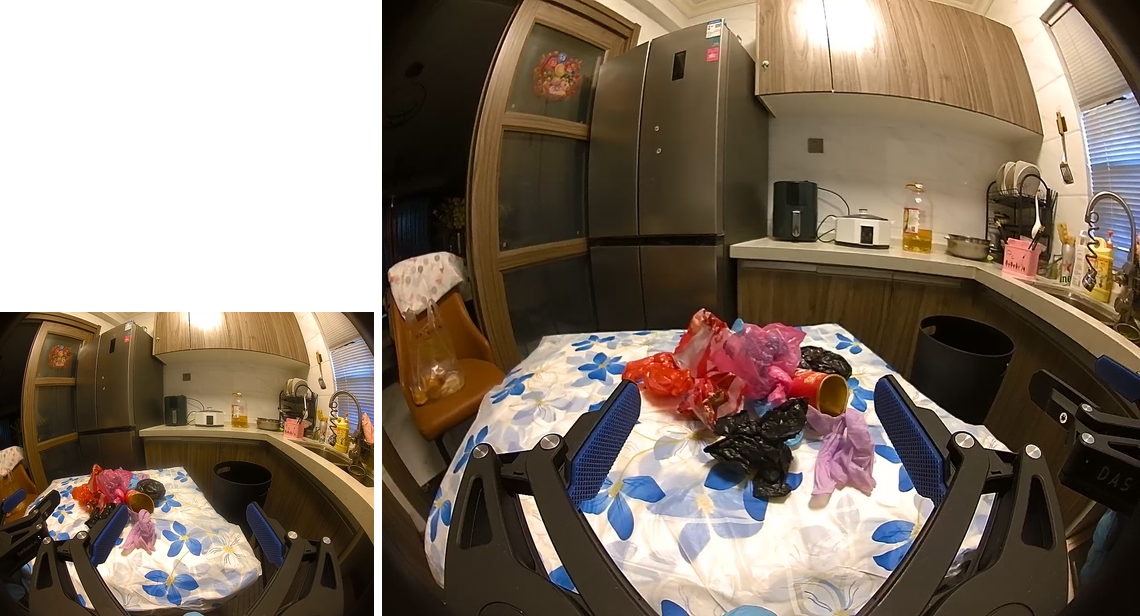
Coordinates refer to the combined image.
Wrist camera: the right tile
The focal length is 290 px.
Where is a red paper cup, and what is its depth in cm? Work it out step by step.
Pixel: (821, 391)
Edges: (816, 409), (824, 372)
Size in pixels = sqrt((824 - 816)^2 + (409 - 372)^2) = 38 px
Physical size: about 4.4 cm
Depth = focal length * physical size / size in pixels = 290 * 4.4 / 38 = 33.6 cm
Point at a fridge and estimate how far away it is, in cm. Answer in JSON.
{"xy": [661, 165], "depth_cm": 98.7}
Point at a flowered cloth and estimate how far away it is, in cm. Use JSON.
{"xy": [675, 535], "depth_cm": 18.5}
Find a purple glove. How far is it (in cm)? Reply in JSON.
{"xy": [844, 450], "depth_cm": 28.2}
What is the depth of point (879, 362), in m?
0.540
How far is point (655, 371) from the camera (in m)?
0.378
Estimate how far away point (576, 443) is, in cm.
6.6
